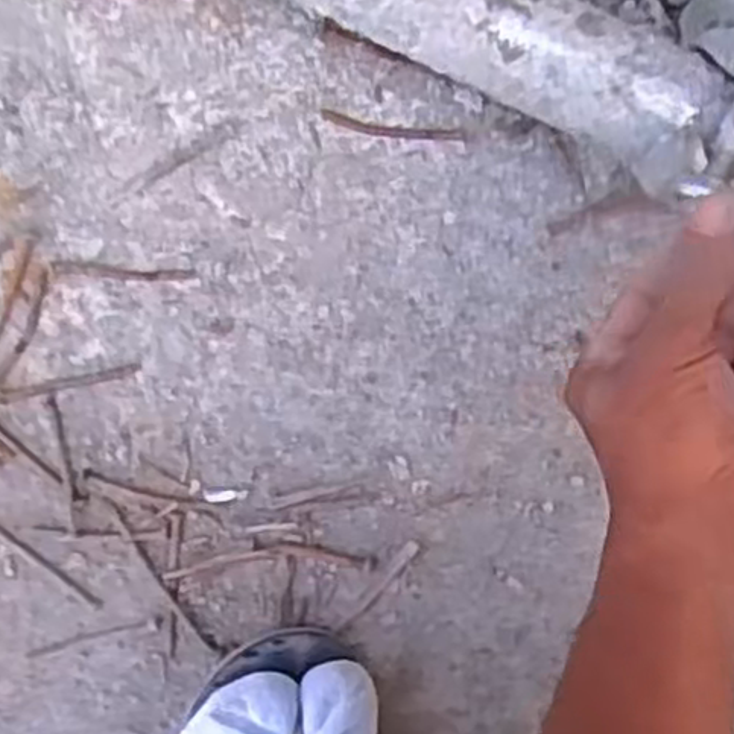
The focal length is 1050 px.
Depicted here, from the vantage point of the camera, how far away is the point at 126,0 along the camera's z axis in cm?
52.9

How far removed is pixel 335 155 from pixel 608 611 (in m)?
0.272

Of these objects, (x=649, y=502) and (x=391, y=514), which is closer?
(x=649, y=502)

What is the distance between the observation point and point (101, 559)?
0.532 metres

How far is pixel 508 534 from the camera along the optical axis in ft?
1.746

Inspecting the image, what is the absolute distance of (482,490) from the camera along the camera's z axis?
53.2 cm

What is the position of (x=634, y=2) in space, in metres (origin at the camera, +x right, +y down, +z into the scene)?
(0.125, -0.172, 0.513)

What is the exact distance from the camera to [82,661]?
0.531m

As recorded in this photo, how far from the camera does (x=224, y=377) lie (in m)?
0.530

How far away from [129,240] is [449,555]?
0.229 meters

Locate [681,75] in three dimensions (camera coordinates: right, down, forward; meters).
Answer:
(0.122, -0.113, 0.424)

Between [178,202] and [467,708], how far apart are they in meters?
0.297

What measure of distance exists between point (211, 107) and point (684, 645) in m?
0.341

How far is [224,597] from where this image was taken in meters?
0.532

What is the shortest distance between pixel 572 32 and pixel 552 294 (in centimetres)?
14.4

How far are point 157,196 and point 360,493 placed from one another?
183mm

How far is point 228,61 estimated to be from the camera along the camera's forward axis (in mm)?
530

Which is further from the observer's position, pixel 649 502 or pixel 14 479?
pixel 14 479

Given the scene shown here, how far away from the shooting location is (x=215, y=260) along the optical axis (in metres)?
0.531

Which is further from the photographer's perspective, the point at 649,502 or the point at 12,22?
the point at 12,22

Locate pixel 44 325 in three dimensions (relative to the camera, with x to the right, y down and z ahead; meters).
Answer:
(-0.167, -0.021, 0.533)
